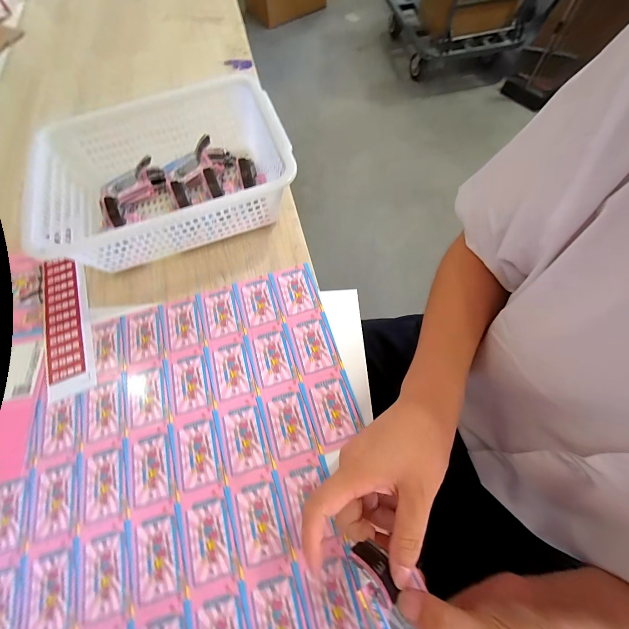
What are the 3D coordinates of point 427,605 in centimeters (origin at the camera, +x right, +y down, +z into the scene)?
(8.0, 20.5, 20.9)

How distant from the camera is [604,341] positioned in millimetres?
208

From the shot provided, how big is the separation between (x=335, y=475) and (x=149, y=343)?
30.9cm

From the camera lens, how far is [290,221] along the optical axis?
1.554 feet

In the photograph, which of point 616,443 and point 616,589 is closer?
point 616,443

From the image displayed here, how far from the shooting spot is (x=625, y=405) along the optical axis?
0.204 meters

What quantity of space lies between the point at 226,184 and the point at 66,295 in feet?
0.972

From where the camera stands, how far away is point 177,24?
30.27 inches

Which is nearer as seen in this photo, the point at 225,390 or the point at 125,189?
the point at 225,390

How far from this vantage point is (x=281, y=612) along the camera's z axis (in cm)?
28.0

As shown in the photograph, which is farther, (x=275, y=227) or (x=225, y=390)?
(x=275, y=227)

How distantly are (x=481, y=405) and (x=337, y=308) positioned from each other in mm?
216

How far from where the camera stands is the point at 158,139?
1.658 feet

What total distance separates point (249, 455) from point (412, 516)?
0.187m

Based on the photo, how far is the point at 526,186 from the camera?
244mm

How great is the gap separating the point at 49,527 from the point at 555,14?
117.63 inches

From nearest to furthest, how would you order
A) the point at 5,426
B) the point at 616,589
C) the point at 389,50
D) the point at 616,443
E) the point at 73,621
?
the point at 616,443 → the point at 616,589 → the point at 73,621 → the point at 5,426 → the point at 389,50

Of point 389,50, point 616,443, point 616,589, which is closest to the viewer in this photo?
point 616,443

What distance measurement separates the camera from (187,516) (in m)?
0.319

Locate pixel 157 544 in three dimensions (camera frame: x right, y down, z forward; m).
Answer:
(-0.164, 0.241, 0.311)

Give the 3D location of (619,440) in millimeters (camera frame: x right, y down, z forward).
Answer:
(221, 91, 215)

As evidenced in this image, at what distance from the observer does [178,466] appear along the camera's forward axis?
0.338 meters

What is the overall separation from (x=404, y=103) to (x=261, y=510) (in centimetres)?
209.3
